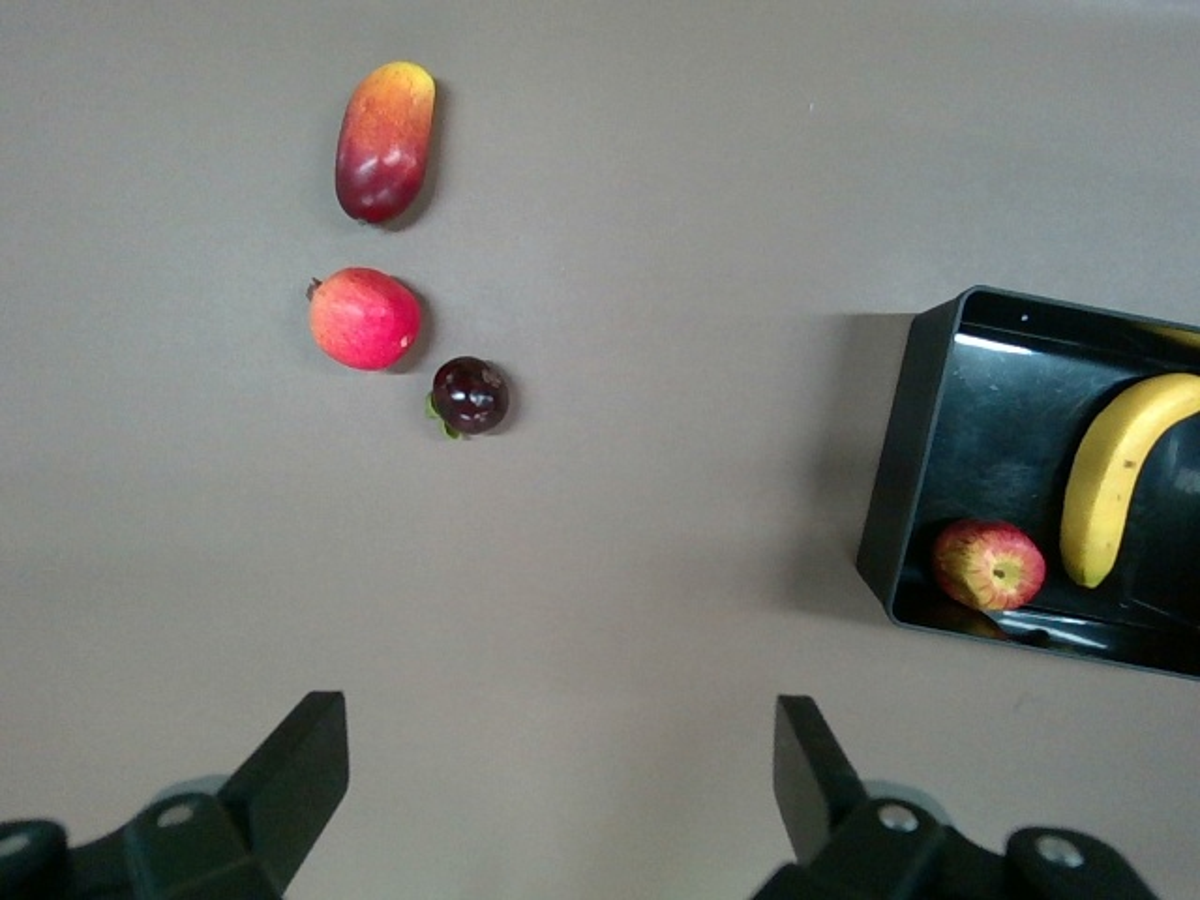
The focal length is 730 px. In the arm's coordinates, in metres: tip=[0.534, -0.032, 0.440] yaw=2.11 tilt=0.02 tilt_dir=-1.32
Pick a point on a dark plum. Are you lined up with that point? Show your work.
Dark plum: at (469, 398)
Where the gripper would land: (606, 489)
Gap right in the picture ≈ -0.100 m
Gap up in the picture ≈ 0.078 m
Picture right, in the arm's axes = (cos(yaw), sin(yaw)) = (cos(2.11), sin(2.11)) = (-0.513, 0.858)
Picture up, in the arm's axes = (-sin(yaw), cos(yaw)) = (-0.858, -0.513)
Move = gap right * picture right + gap up * picture up = -0.100 * (-0.513, 0.858) + 0.078 * (-0.858, -0.513) = (-0.016, -0.126) m
New position = tip + move = (0.534, -0.032) + (-0.016, -0.126) = (0.518, -0.158) m
Distance to move = sqrt((-0.016)^2 + (-0.126)^2) = 0.127 m
Lined up (within 0.02 m)? 0.127 >= 0.02, so no
